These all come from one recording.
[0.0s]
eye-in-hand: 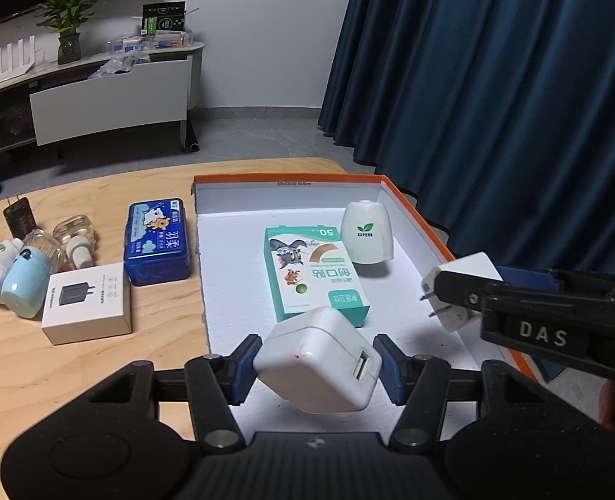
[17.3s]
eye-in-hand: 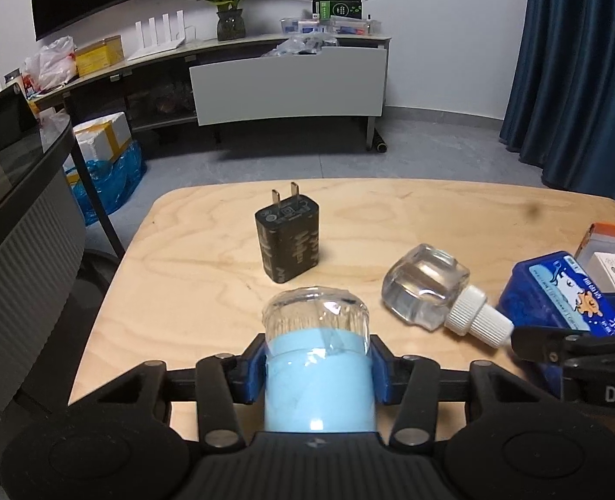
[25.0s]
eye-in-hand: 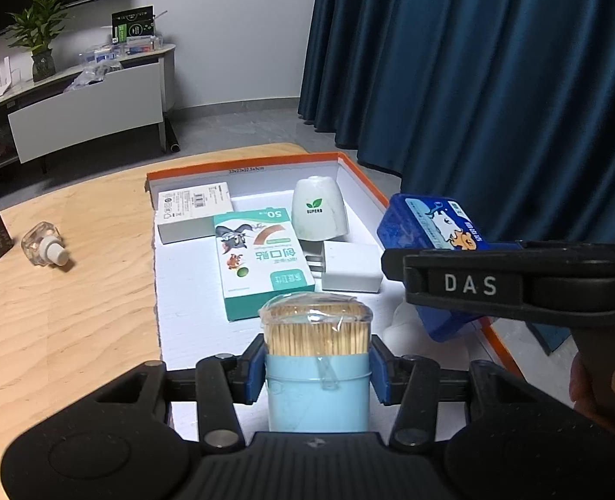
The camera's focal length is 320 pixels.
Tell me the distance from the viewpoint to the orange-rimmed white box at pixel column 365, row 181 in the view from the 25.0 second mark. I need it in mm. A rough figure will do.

335 mm

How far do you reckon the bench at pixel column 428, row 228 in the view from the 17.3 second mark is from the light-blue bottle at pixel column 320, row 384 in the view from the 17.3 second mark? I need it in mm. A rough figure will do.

183 mm

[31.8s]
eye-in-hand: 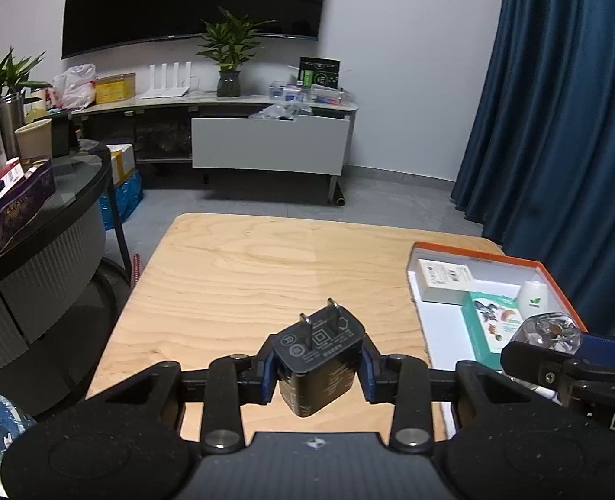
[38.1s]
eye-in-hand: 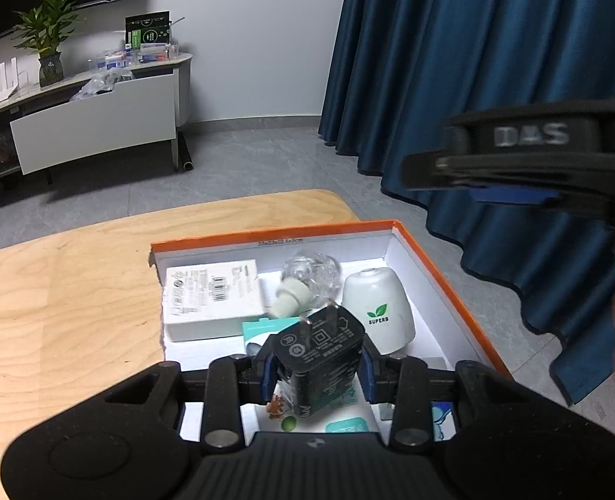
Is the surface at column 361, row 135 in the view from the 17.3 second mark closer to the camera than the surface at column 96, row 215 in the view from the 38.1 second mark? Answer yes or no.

no

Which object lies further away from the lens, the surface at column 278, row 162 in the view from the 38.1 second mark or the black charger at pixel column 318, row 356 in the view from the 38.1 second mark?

the surface at column 278, row 162 in the view from the 38.1 second mark

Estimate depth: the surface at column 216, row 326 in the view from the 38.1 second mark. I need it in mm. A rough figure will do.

232 mm

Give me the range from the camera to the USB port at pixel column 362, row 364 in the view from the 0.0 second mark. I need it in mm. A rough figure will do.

109 mm

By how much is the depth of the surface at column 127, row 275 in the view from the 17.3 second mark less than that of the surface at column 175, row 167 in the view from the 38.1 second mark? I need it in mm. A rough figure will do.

1029 mm

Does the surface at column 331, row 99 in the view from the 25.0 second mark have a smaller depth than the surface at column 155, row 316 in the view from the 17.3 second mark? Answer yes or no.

no

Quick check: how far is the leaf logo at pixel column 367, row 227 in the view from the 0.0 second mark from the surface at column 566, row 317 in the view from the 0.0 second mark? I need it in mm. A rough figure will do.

218 mm

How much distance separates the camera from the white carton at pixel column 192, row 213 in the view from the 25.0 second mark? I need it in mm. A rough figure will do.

290 mm

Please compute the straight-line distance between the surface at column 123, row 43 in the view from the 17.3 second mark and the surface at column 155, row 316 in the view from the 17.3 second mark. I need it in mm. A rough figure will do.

1662 mm

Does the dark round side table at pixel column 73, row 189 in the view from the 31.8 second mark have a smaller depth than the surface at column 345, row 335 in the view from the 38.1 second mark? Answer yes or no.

no

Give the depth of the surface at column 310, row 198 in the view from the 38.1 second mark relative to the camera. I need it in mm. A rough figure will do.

424 mm

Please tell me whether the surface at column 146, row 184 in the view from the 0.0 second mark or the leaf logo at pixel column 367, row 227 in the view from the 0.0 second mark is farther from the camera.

the surface at column 146, row 184 in the view from the 0.0 second mark

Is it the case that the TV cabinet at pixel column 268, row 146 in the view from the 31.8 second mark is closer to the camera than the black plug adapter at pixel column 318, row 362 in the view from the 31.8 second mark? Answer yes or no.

no

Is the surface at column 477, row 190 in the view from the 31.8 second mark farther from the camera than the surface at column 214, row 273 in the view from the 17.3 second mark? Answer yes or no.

yes

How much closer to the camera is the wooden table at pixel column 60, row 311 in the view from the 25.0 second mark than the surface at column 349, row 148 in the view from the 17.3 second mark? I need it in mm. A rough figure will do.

1052 mm

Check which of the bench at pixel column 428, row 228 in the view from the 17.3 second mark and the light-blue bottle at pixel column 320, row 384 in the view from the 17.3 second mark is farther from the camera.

the bench

